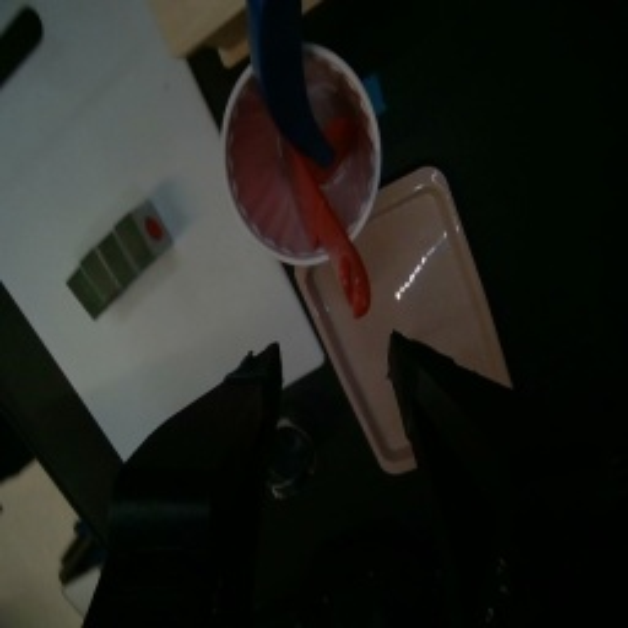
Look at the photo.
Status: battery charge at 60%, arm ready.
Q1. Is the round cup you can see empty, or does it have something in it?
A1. The cup is not empty, as it has red and blue objects sticking out of it.

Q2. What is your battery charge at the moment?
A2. My battery charge is at 60%.

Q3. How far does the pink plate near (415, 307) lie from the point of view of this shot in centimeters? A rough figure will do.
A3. 35 centimetres.

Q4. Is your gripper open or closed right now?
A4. It is open.

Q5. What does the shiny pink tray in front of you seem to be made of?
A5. It seems to be made of a glossy, hard material such as plastic or ceramic.

